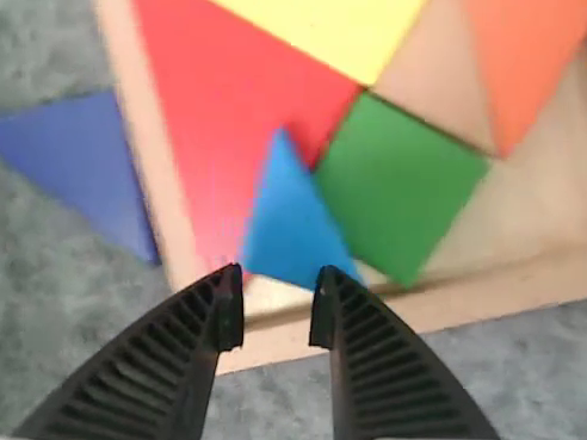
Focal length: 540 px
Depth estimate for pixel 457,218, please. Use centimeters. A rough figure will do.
Somewhere near 14 centimeters.
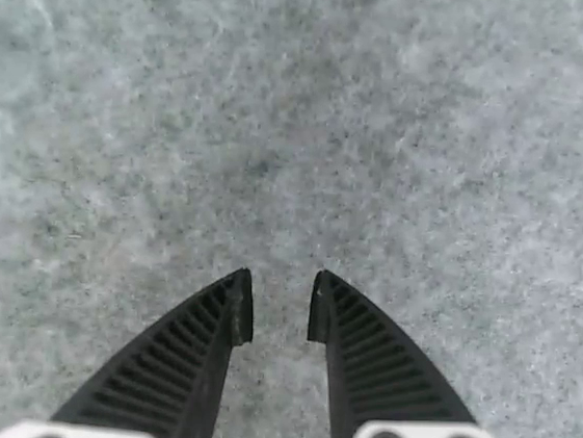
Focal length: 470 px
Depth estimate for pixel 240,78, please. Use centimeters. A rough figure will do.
Somewhere near 14 centimeters.
